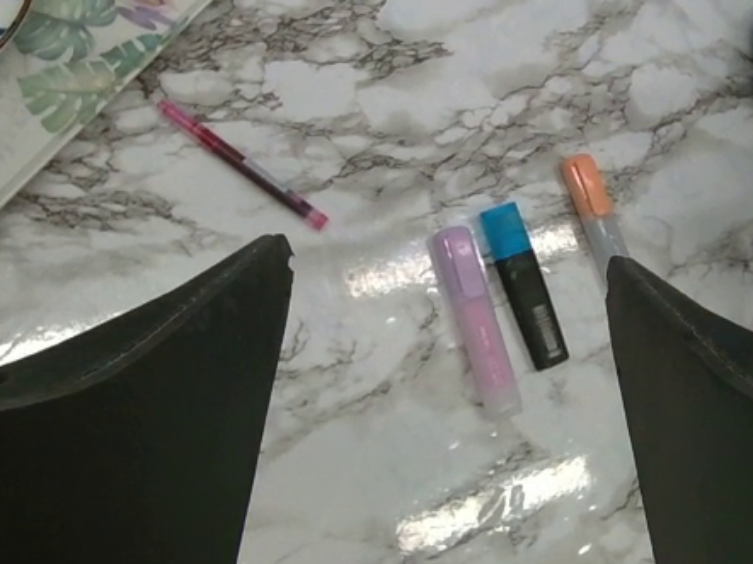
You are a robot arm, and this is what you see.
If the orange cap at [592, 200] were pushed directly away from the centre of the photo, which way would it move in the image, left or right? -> right
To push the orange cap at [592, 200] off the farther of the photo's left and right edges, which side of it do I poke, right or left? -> right
